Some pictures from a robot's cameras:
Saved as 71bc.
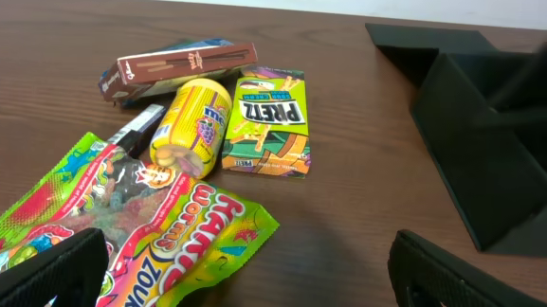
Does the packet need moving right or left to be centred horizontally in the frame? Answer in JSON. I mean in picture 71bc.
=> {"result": "right"}
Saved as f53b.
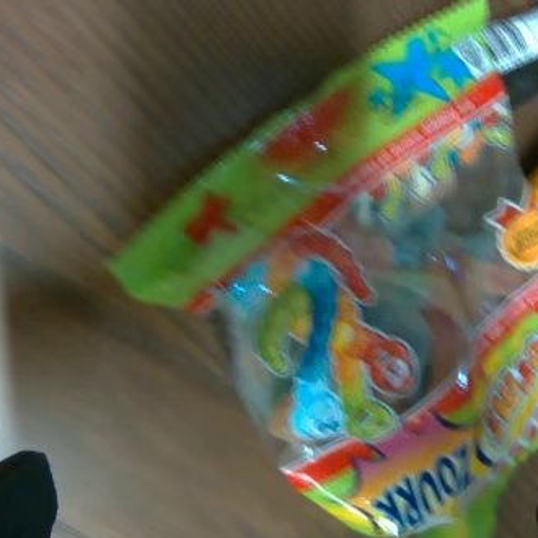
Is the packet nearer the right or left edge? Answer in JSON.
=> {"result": "right"}
